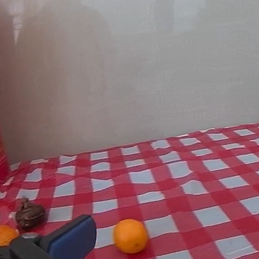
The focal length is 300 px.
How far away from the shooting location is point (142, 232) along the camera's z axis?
0.260 metres

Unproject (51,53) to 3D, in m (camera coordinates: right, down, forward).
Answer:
(-0.145, -0.136, 0.535)

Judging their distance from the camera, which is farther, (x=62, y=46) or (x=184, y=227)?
(x=62, y=46)

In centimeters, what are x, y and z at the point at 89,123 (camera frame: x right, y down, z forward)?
(-7.6, -1.1, 57.3)

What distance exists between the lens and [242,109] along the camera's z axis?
609 millimetres

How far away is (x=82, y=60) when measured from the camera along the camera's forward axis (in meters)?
0.546

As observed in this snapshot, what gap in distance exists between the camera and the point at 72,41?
535mm

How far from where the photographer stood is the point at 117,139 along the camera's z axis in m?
0.587

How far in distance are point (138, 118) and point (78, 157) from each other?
0.446 ft

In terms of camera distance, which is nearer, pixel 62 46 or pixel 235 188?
pixel 235 188

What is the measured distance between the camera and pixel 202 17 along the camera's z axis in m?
0.555

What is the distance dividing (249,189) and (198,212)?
0.079 metres

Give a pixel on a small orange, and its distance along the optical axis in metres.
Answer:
[131,235], 0.258 metres

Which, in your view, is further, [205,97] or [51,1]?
[205,97]

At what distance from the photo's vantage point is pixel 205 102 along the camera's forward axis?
0.596 m

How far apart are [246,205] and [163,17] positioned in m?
0.381

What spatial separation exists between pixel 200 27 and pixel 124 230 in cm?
43.6

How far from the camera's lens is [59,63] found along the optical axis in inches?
21.30
